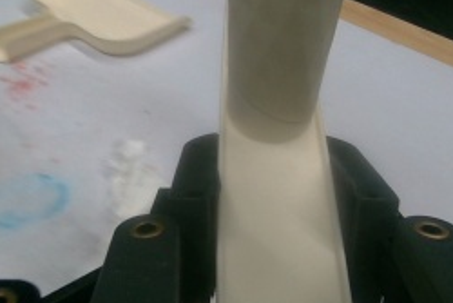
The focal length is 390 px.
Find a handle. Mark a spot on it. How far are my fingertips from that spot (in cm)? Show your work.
Where the fingertips would meet: at (265, 186), depth ≈ 11.2 cm
Handle: at (9, 42), depth ≈ 35.4 cm
Forward = object depth - fingertip depth = 35.4 - 11.2 = 24.2 cm
Right of the fingertips ≈ -21.2 cm
Down from the fingertips ≈ -11.2 cm
Distance = √(forward² + right² + down²) = √(24.2² + (-21.2)² + (-11.2)²) = 34.1 cm
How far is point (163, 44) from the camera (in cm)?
40.1
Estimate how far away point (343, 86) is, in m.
0.377
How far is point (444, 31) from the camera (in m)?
1.583
